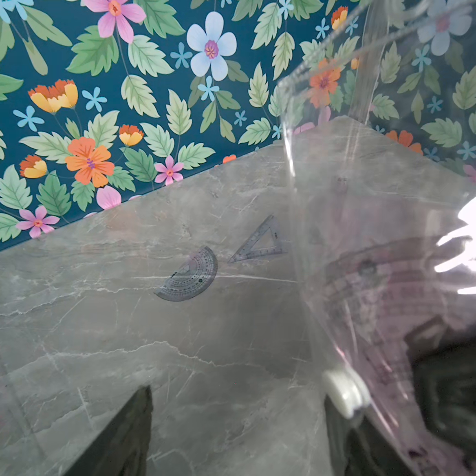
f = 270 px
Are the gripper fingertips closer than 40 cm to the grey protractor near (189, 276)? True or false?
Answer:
True.
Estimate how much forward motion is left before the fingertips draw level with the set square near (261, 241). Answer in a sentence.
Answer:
Along the gripper's pointing direction, the set square near (261, 241) lies ahead of the fingertips by 30.9 cm.
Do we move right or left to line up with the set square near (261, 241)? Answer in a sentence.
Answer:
Compared with the jaws, the set square near (261, 241) is off to the right.
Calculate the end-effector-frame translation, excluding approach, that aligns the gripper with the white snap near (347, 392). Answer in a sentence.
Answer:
Before approaching the white snap near (347, 392), the arm must first move 2.8 cm right and 2.1 cm up.
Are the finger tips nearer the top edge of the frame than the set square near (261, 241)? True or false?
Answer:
False.
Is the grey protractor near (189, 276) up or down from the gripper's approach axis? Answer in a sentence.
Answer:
In the gripper frame, pointing straight at the grey protractor near (189, 276) requires the gripper to move down.
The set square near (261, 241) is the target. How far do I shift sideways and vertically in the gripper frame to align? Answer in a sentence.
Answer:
The in-plane displacement from the gripper axis to the set square near (261, 241) amounts to 2.7 cm right and 9.2 cm down.
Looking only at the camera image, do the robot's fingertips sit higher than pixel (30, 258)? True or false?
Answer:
False.
